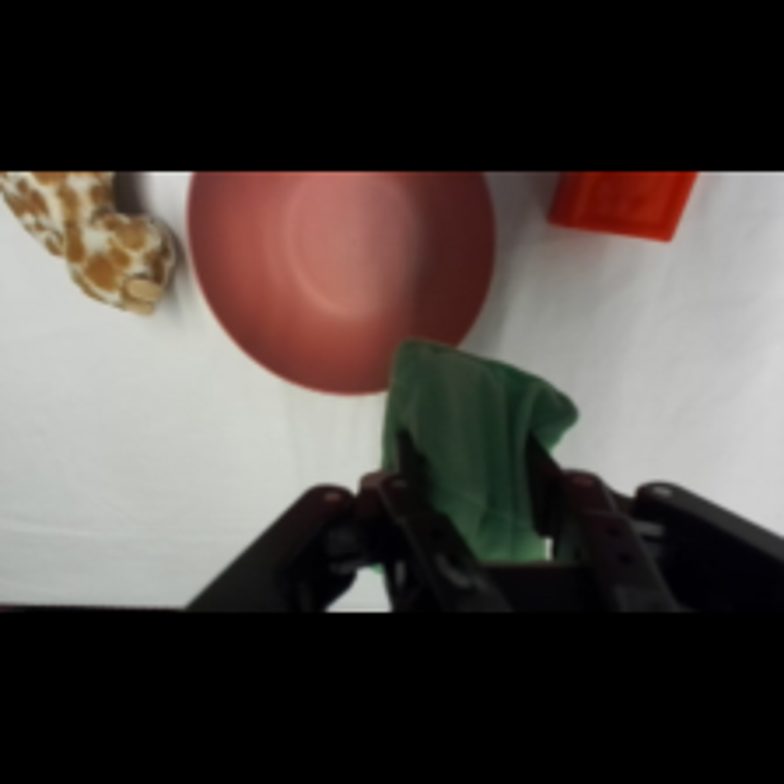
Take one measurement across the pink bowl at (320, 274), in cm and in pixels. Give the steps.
True size ≈ 17.4 cm
Edge pixels: (201, 283), (488, 283)
Size in the image = 488 - 201 = 287 px
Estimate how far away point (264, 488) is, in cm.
39.1
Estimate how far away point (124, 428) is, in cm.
38.3
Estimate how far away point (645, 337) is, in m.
0.293
